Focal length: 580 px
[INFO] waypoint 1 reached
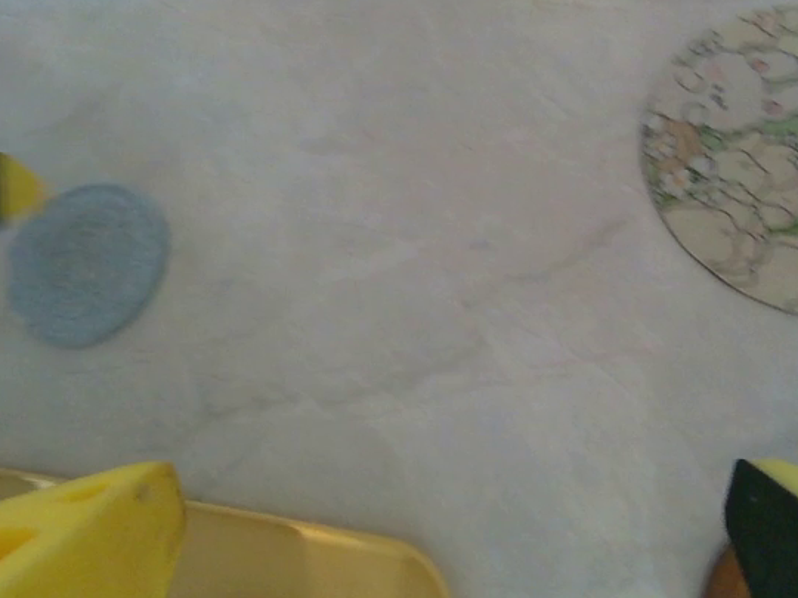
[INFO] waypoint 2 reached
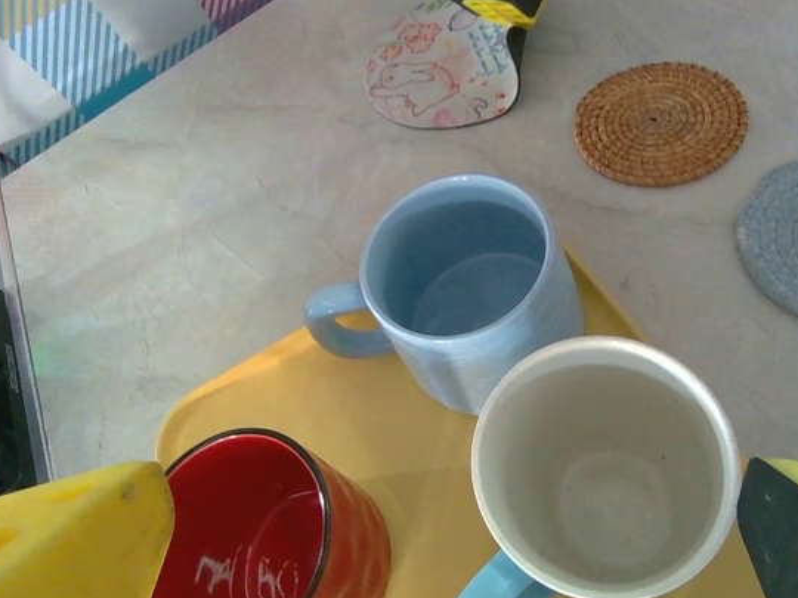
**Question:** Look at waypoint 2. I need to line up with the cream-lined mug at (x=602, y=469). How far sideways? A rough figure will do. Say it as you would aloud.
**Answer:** right: seven centimetres

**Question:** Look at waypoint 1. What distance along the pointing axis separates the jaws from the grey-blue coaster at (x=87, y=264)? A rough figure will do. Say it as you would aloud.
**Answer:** twenty-four centimetres

